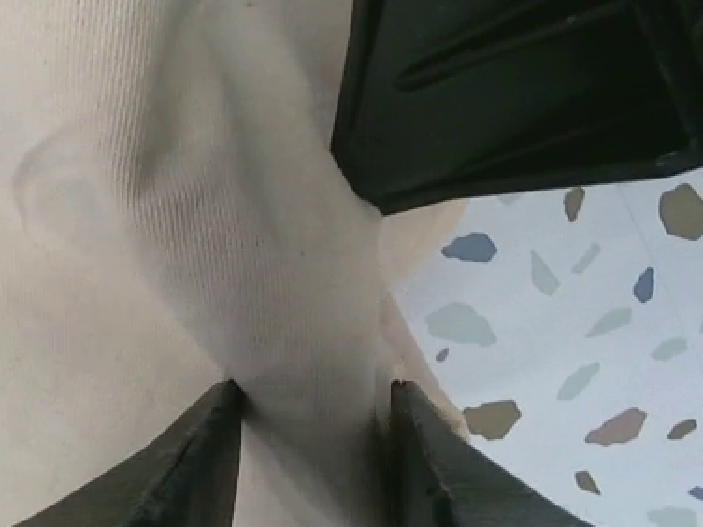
sensor-to-pixel 14,156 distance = 16.3 cm
pixel 666,262 camera depth = 22.0 cm
greater camera distance (pixel 485,249, pixel 311,178) = pixel 485,249
pixel 494,284 camera distance = 21.9 cm
estimated depth of pixel 343,404 = 16.0 cm
pixel 146,62 camera distance = 14.7 cm
